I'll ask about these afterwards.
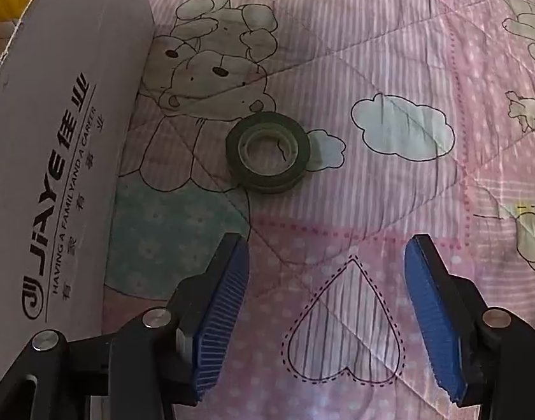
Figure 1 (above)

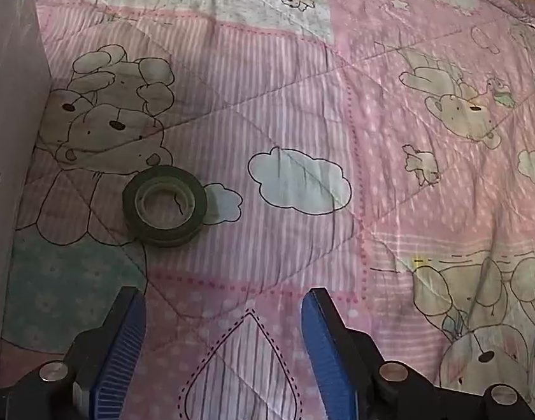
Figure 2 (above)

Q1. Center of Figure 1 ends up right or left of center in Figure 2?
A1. Left

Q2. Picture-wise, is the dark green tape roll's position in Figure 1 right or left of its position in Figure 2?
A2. Right

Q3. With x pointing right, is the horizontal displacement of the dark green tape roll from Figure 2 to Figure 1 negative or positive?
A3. Positive

